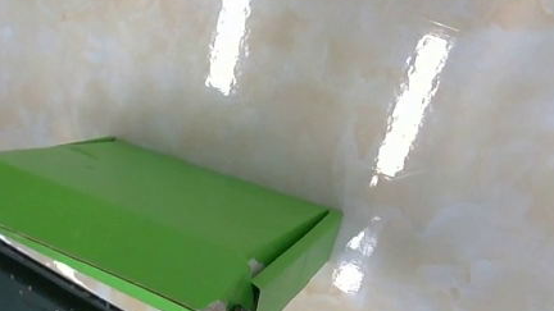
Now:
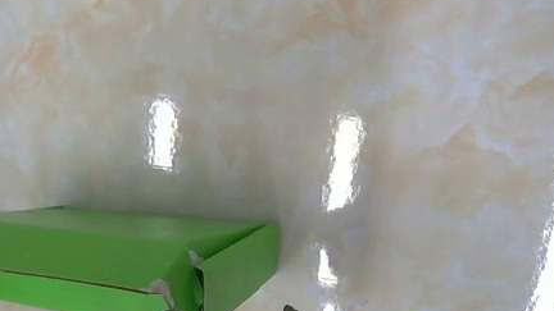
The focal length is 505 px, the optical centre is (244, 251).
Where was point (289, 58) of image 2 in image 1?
[470, 46]
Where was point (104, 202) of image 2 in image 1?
[204, 159]
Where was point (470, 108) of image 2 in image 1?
out of view
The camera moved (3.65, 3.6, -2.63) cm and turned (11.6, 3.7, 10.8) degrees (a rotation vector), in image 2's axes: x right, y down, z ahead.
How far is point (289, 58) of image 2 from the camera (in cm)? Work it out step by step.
In image 1: (470, 46)
Lens distortion: small
Without the rotation = (470, 46) rotated by (-11.6, -3.7, -10.8) degrees = (390, 129)
Parallax in x = 390 − 289 = 101 px
Pixels from centre = 390 − 244 = 146 px
Depth = (focal length × move right − pixels from centre × move ahead) ÷ parallax = (505 × 3.65 − 146 × (-2.63)) ÷ 101 = (1843.25 − (-383.98)) ÷ 101 = 2227.23 ÷ 101 = 22.1 cm
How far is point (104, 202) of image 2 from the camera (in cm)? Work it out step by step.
In image 1: (204, 159)
Lens distortion: small
Without the rotation = (204, 159) rotated by (-11.6, -3.7, -10.8) degrees = (165, 273)
Parallax in y = 273 − 202 = 71 px
Pixels from centre = 273 − 251 = 22 px
Depth = (focal length × move down − pixels from centre × move ahead) ÷ parallax = (505 × 3.6 − 22 × (-2.63)) ÷ 71 = (1818 − (-57.86)) ÷ 71 = 1875.86 ÷ 71 = 26.4 cm
